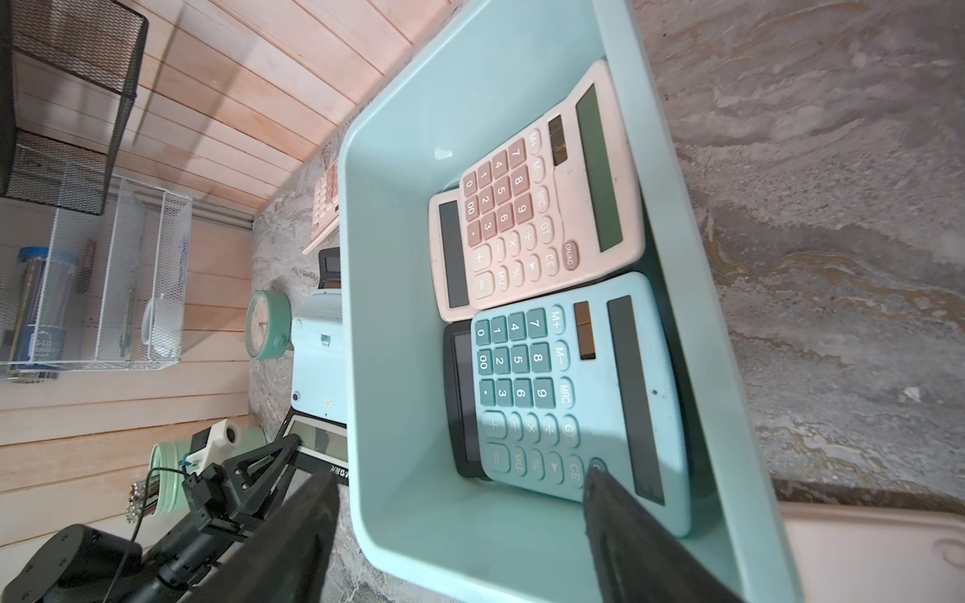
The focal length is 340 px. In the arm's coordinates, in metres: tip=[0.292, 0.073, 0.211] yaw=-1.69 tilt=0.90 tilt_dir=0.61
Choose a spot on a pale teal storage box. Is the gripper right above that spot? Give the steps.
Pale teal storage box: pixel (397, 262)
Spot straight below the gripper: (610, 423)
Gap right in the picture ≈ -0.157 m
Gap up in the picture ≈ 0.108 m
Picture right, in the arm's axes = (cos(yaw), sin(yaw)) = (cos(-1.69), sin(-1.69)) = (-0.119, -0.993)
Picture up, in the arm's axes = (-sin(yaw), cos(yaw)) = (0.993, -0.119)
Move = gap right × picture right + gap up × picture up = -0.157 × (-0.119, -0.993) + 0.108 × (0.993, -0.119) = (0.126, 0.143) m
Goal = tip + move = (0.292, 0.073) + (0.126, 0.143) = (0.418, 0.216) m
Length of the move = √(0.126² + 0.143²) = 0.191 m
Lined up (within 0.02 m)? 0.191 ≥ 0.02, so no
